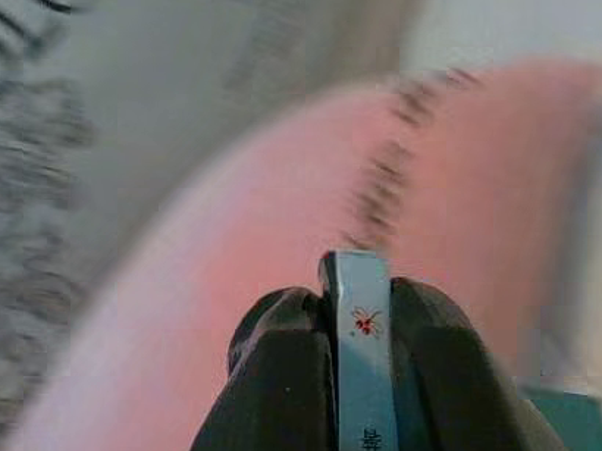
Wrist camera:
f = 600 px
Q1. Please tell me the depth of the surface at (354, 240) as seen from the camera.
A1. 22.0 centimeters

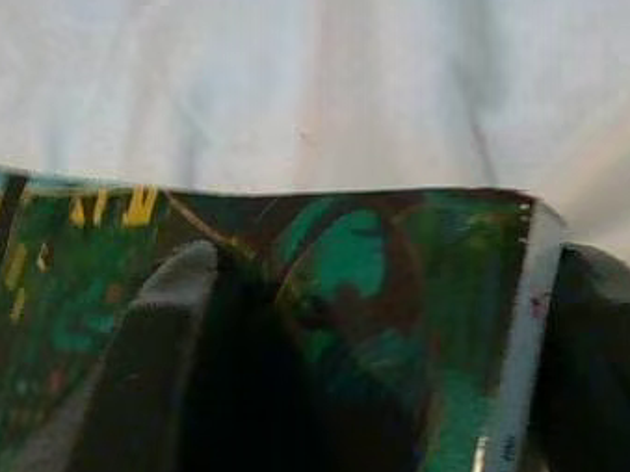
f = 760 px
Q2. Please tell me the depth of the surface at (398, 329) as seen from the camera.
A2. 8.6 centimeters

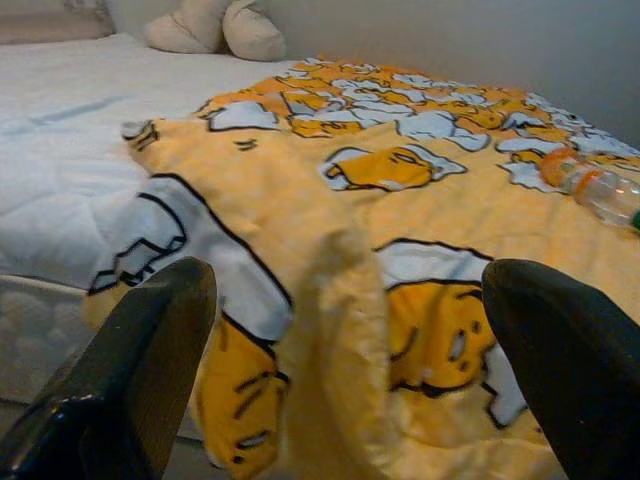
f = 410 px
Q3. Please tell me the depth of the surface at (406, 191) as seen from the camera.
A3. 49.4 centimeters

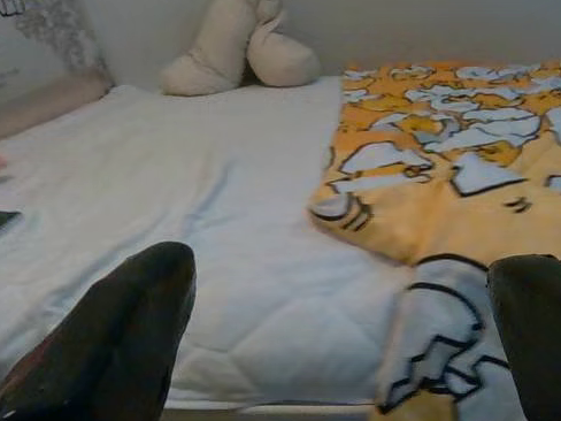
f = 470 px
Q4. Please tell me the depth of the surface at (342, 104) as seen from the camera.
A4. 111.8 centimeters

